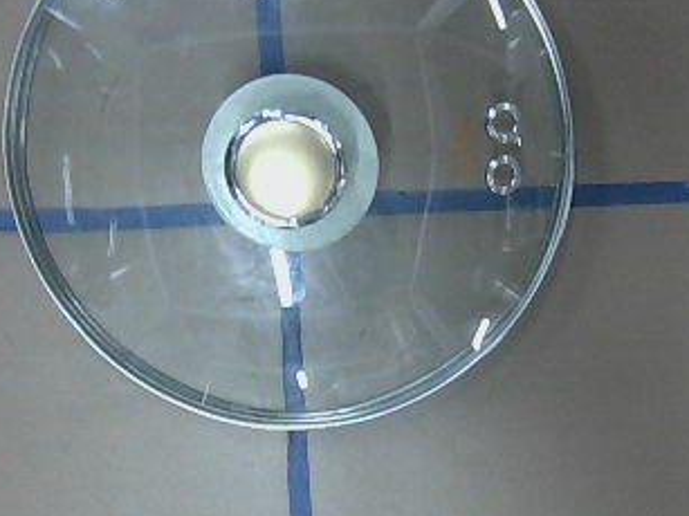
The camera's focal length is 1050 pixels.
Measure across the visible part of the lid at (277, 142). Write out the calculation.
Real size ~ 23.5 cm
Opposite edges: (5, 142), (571, 142)
Apparent size = 571 - 5 = 566 px
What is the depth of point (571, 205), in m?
0.459
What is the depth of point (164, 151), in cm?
44.5
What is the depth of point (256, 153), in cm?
37.9
